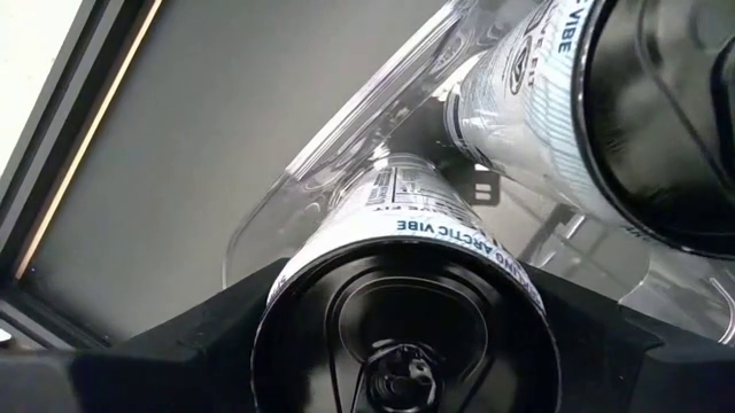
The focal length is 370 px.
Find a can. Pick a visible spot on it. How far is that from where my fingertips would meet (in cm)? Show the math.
Where the fingertips would meet: at (405, 274), depth ≈ 11.0 cm
Can: at (404, 327), depth ≈ 6.8 cm
Forward = object depth - fingertip depth = 6.8 - 11.0 = -4.2 cm
Right of the fingertips ≈ -0.4 cm
Down from the fingertips ≈ 0.3 cm
Distance = √(forward² + right² + down²) = √((-4.2)² + (-0.4)² + 0.3²) = 4.2 cm
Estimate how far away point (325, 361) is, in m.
0.072
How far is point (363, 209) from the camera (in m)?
0.085
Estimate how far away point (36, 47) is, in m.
0.217
